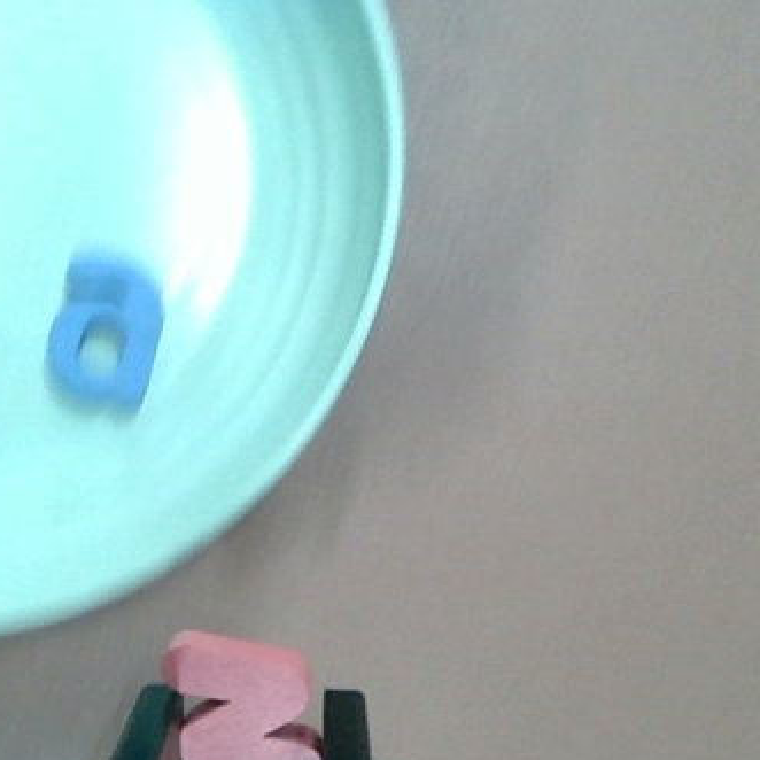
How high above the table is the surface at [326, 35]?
It's 1.7 centimetres up.
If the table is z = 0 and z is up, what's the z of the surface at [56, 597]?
Its height is 2.6 centimetres.
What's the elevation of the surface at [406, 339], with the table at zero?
Its height is 0.0 centimetres.
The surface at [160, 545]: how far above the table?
It's 2.4 centimetres up.
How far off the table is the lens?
It's 21.5 centimetres up.
